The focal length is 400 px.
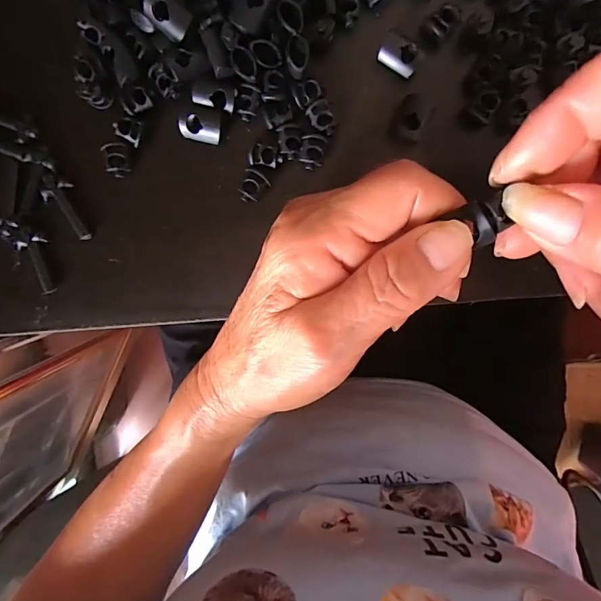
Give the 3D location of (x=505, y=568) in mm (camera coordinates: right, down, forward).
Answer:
(107, 139, 211)

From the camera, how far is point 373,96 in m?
0.19

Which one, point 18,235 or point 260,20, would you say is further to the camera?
point 18,235

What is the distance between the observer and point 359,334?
0.404ft

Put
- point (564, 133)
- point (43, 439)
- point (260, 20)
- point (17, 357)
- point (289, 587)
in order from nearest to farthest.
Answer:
1. point (564, 133)
2. point (260, 20)
3. point (289, 587)
4. point (17, 357)
5. point (43, 439)

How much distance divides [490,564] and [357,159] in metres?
0.22

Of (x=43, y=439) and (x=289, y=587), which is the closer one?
(x=289, y=587)

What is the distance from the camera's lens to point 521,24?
0.17 meters

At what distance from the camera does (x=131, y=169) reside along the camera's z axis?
0.19 metres

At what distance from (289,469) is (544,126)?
0.874 feet

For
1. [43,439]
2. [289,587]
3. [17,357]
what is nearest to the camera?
[289,587]

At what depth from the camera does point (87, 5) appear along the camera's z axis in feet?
0.59

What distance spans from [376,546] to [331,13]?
267mm

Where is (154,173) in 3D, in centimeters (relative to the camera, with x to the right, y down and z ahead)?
(-7.4, -6.6, 20.3)

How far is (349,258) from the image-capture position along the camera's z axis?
128 mm

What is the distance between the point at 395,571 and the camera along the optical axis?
205 millimetres

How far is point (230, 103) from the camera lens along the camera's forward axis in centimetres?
18.2

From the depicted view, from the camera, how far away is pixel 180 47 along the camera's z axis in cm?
17.4

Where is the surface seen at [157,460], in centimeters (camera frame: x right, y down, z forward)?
(-6.6, 7.4, 18.9)

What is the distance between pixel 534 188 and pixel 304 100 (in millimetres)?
111

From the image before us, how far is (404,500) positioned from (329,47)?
0.872ft

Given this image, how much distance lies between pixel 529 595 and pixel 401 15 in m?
0.28

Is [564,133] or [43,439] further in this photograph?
[43,439]
